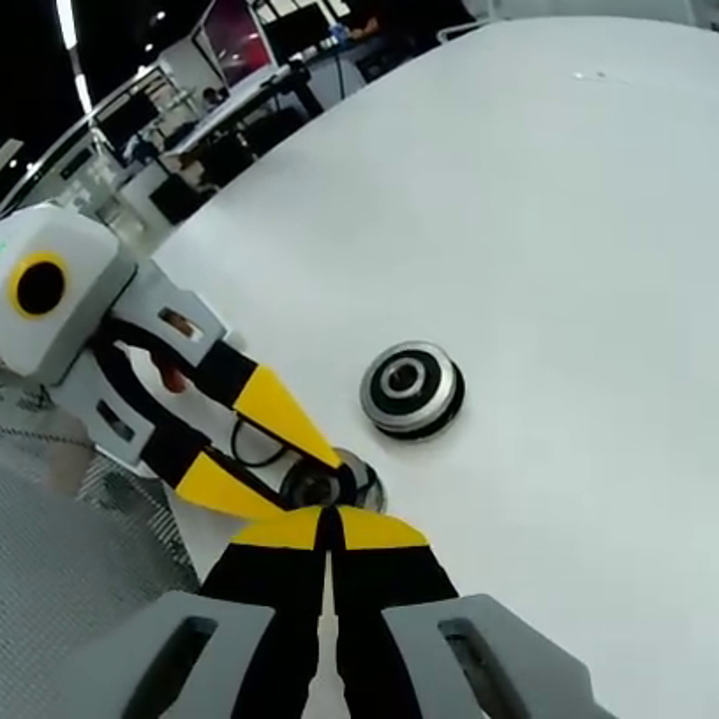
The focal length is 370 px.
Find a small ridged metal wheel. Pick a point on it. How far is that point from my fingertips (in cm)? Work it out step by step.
Where the fingertips would meet: at (340, 493), depth: about 12.5 cm
Small ridged metal wheel: at (413, 388), depth: about 14.6 cm
Ahead = object depth - fingertip depth = 14.6 - 12.5 = 2.1 cm
Right of the fingertips: about 3.0 cm
Down from the fingertips: about -3.5 cm
Distance = sqrt(ahead^2 + right^2 + down^2) = sqrt(2.1^2 + 3.0^2 + (-3.5)^2) = 5.1 cm
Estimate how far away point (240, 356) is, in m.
0.149
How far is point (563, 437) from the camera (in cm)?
11.8
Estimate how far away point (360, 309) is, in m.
0.223
